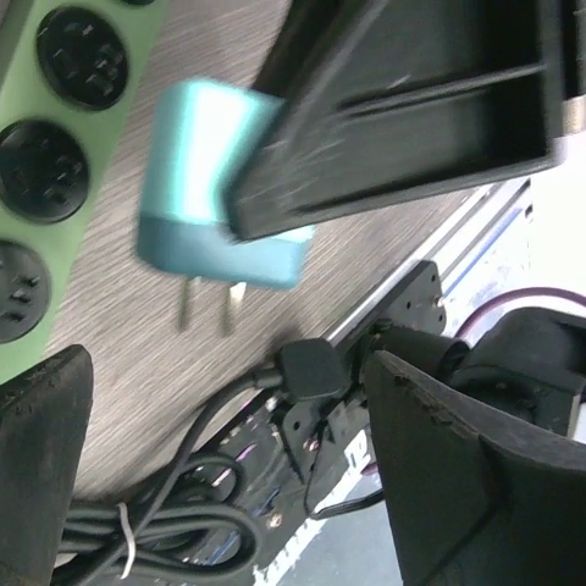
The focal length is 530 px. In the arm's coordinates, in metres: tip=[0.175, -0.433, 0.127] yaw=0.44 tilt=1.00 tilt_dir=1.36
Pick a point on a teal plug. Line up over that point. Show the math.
Teal plug: at (215, 116)
Going straight down, the gripper lands at: (54, 312)
Gap right in the picture ≈ -0.016 m, after correcting for the viewing angle (in raw pixels, the point is right of the landing spot)
Gap up in the picture ≈ 0.062 m
Picture right, in the arm's axes = (cos(yaw), sin(yaw)) = (cos(0.44), sin(0.44)) = (0.905, 0.426)
Picture up, in the arm's axes = (-sin(yaw), cos(yaw)) = (-0.426, 0.905)
Move = gap right × picture right + gap up × picture up = -0.016 × (0.905, 0.426) + 0.062 × (-0.426, 0.905) = (-0.041, 0.049) m
Target = tip + move = (0.175, -0.433) + (-0.041, 0.049) = (0.134, -0.384) m
Length of the move = √((-0.041)² + 0.049²) = 0.064 m
Already lined up (within 0.02 m)? 0.064 ≥ 0.02, so no
